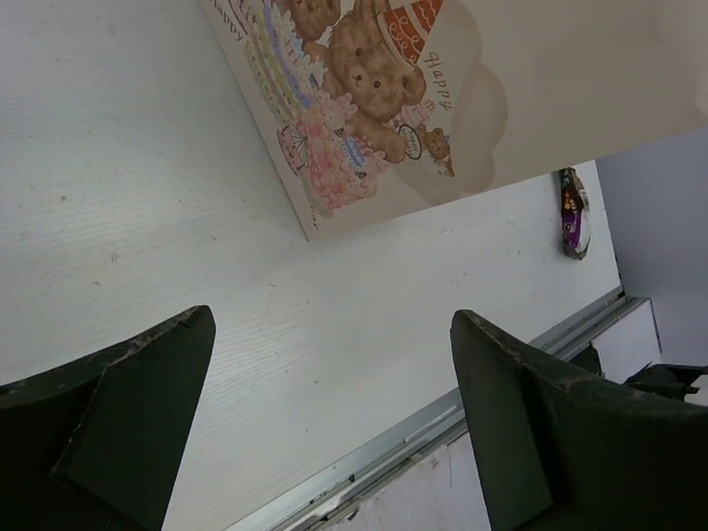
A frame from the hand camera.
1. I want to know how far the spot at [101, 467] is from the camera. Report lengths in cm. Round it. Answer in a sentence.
The range from the camera to the spot at [101, 467] is 8 centimetres.
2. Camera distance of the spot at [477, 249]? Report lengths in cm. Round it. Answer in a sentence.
The camera sees the spot at [477, 249] at a depth of 47 centimetres.
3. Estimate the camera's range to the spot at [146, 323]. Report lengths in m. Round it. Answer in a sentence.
The spot at [146, 323] lies at roughly 0.29 metres from the camera.
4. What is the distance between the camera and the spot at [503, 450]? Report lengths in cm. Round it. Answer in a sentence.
Seen from the camera, the spot at [503, 450] lies at a depth of 10 centimetres.
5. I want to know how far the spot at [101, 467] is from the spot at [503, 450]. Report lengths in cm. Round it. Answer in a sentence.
Measured point to point, the spot at [101, 467] and the spot at [503, 450] are 9 centimetres apart.
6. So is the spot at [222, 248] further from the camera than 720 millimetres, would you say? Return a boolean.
false
